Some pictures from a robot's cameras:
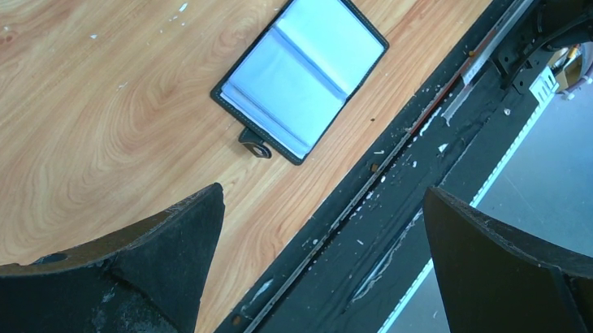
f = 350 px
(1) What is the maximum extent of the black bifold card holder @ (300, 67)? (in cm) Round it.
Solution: 16 cm.
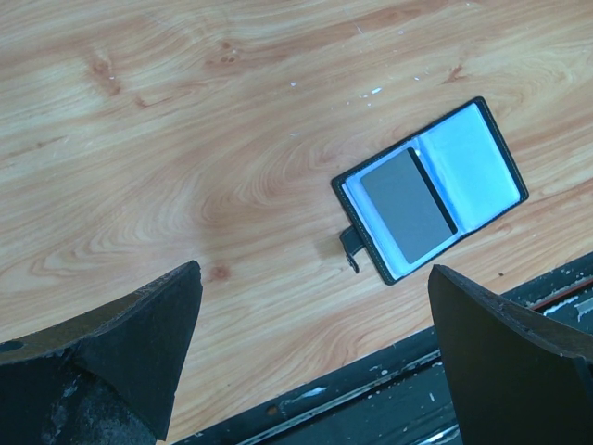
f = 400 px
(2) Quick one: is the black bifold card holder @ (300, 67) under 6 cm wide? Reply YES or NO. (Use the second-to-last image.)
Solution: NO.
